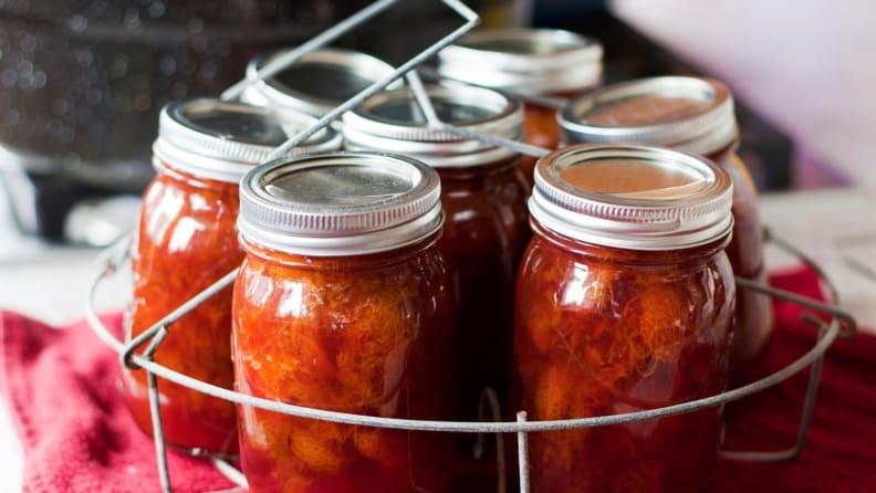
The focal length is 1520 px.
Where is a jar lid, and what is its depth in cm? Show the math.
Pixel: (340, 203)
Endpoints: (240, 208), (439, 199)
Span in pixels = sqrt((439 - 240)**2 + (208 - 199)**2) = 199 px
Actual span ~ 7.3 cm
Distance from the camera = focal length * actual span / span in pixels = 1520 * 7.3 / 199 = 55.8 cm
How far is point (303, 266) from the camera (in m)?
0.553
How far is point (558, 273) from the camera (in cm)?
57.1
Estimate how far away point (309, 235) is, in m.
0.545
